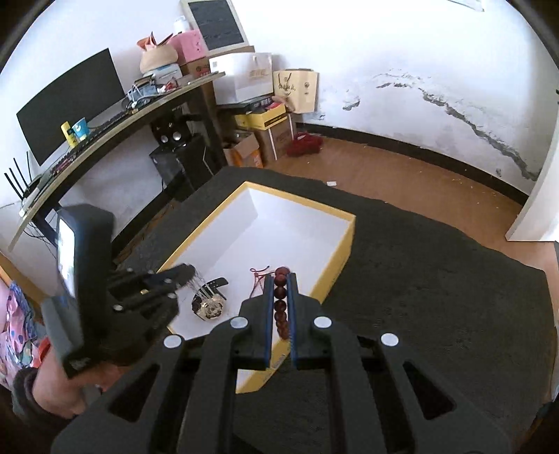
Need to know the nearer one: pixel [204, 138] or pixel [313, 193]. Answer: Pixel [313, 193].
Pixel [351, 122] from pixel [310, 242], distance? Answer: Approximately 1.379 metres.
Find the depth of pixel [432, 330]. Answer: Approximately 0.273 metres.
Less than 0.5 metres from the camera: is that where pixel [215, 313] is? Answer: Yes.
